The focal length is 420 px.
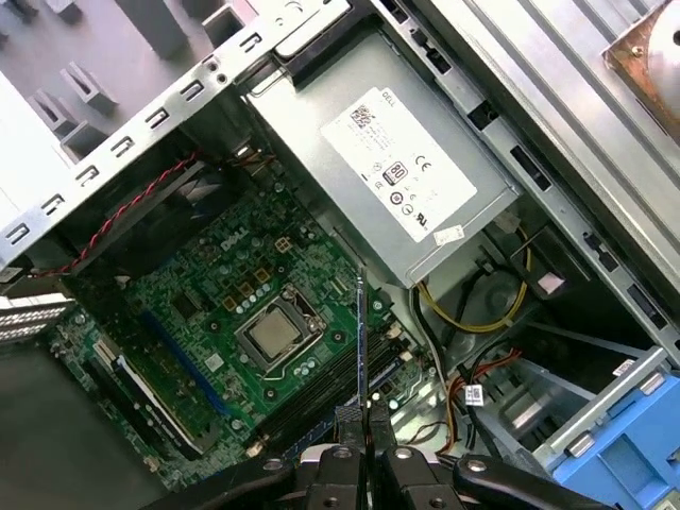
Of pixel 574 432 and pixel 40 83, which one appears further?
pixel 40 83

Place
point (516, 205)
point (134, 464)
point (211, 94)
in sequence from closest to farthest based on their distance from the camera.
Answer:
point (211, 94) → point (516, 205) → point (134, 464)

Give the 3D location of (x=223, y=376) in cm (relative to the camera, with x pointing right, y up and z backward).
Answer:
(-9.7, -9.9, -35.7)

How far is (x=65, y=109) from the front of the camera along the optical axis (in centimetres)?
36.3

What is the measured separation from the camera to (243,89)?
22.3 cm

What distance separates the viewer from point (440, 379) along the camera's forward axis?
347 millimetres

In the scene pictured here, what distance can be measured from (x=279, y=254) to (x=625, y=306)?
24.7 cm

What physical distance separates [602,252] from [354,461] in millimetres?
175

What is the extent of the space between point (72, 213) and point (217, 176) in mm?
82

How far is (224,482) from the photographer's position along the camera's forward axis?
9.5 centimetres

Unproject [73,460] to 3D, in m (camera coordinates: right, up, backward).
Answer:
(-0.191, -0.146, -0.302)

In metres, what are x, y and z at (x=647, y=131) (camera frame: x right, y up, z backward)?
(0.286, 0.119, -0.385)

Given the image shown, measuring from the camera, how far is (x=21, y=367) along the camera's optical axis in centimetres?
32.3

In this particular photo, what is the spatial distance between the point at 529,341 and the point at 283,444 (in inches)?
8.60

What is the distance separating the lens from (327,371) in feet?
1.16

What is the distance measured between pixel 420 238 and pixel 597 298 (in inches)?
4.40

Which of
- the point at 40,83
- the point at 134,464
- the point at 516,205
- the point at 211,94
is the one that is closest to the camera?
the point at 211,94

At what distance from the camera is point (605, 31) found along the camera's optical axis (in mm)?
394

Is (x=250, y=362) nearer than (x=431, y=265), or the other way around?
(x=431, y=265)

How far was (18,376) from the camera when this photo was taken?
31.4cm

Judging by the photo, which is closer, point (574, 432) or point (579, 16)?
point (574, 432)

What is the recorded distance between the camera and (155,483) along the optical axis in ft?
1.15

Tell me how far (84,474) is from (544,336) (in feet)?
1.17
